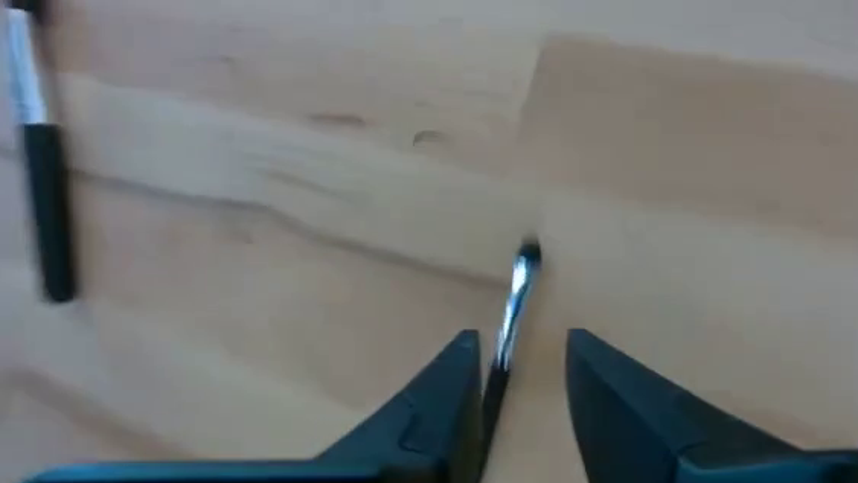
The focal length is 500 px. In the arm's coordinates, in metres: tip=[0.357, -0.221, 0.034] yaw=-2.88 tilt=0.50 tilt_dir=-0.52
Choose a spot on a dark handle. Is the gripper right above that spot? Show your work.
Dark handle: pixel (41, 136)
Spot straight below the gripper: (569, 330)
Error right in the picture ~ -0.214 m
Error up in the picture ~ 0.071 m
Picture right, in the arm's axes = (cos(yaw), sin(yaw)) = (cos(-2.88), sin(-2.88)) = (-0.966, -0.259)
Picture up, in the arm's axes = (-sin(yaw), cos(yaw)) = (0.259, -0.966)
Move = error right * picture right + error up * picture up = -0.214 * (-0.966, -0.259) + 0.071 * (0.259, -0.966) = (0.225, -0.013) m
Target = tip + move = (0.357, -0.221) + (0.225, -0.013) = (0.582, -0.234) m
Distance to move = sqrt(0.225**2 + (-0.013)**2) = 0.225 m
Lined up (within 0.02 m)? 0.225 >= 0.02, so no
